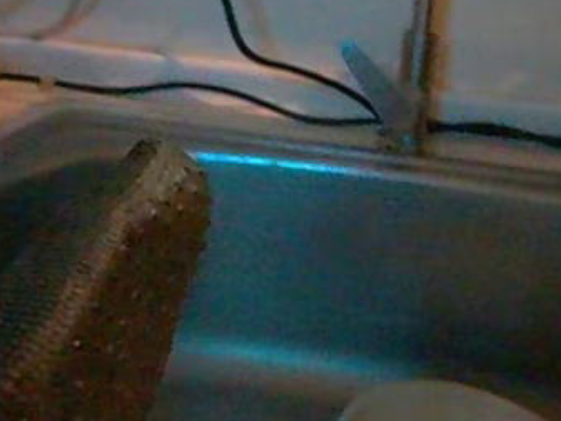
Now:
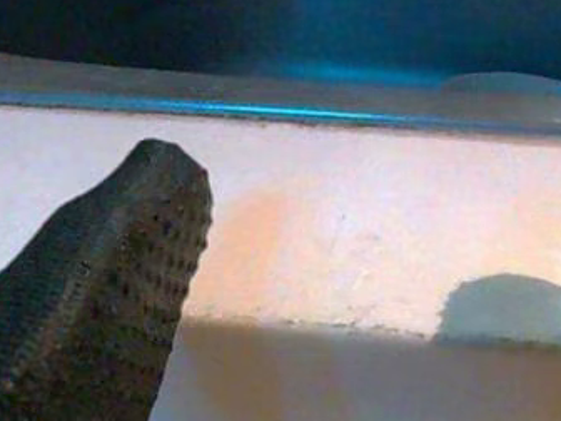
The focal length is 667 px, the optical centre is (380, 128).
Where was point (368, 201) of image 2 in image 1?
out of view
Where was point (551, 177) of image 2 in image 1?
out of view
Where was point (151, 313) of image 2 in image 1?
on the gripper
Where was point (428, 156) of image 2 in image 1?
out of view
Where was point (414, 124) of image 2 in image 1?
out of view
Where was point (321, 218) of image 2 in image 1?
out of view
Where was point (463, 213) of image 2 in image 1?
out of view
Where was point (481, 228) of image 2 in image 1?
out of view
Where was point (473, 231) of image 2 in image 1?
out of view
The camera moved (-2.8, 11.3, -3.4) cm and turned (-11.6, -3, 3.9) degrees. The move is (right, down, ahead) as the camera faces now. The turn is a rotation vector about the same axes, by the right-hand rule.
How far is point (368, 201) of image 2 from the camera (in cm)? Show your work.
Match in image 1: out of view, so can't triangulate
Depth ≈ 14.1 cm
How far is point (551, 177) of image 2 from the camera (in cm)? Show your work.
Match in image 1: out of view, so can't triangulate
Depth ≈ 15.0 cm
